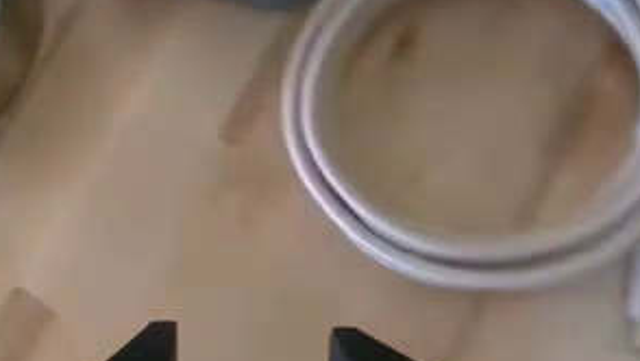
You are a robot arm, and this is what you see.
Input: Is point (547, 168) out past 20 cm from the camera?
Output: Yes
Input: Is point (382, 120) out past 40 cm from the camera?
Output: No
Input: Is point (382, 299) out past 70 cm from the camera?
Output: No
